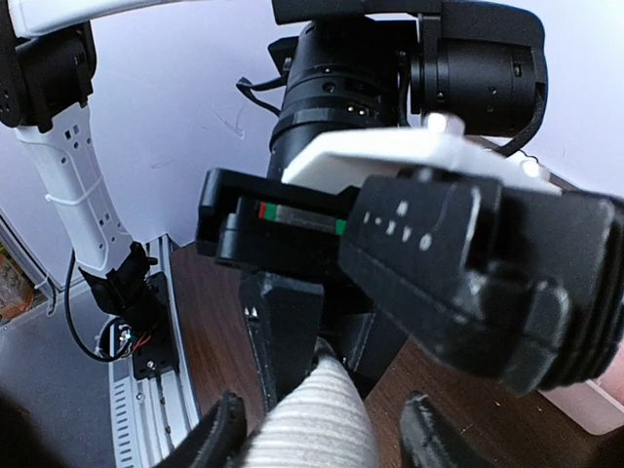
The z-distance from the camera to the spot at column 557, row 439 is 22.0 cm.
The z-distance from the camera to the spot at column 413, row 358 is 33.8 cm.
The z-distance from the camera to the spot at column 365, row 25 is 13.6 cm.
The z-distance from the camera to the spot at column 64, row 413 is 33.1 cm.
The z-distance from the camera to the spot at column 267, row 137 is 61.0 cm.
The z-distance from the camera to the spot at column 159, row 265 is 55.1 cm.
